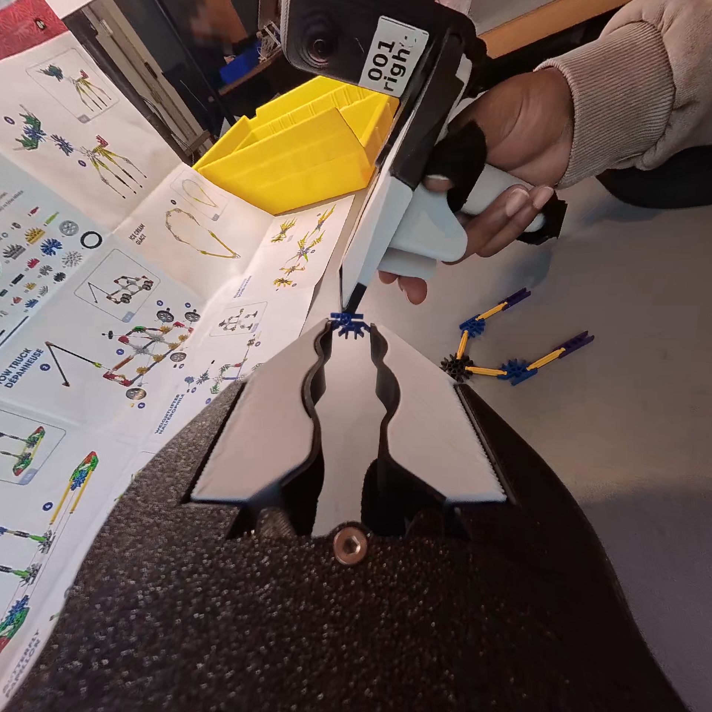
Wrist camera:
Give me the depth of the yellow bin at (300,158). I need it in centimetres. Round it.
About 40 centimetres from the camera.
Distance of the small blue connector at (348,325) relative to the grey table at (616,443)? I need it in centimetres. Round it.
About 15 centimetres apart.
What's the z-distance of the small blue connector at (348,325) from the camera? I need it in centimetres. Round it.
It's 15 centimetres away.
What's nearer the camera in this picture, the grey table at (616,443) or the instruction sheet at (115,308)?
The grey table, by the look of it.
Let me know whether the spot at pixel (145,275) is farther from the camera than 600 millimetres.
no
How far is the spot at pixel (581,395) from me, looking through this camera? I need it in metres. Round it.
Roughly 0.17 metres from the viewpoint.
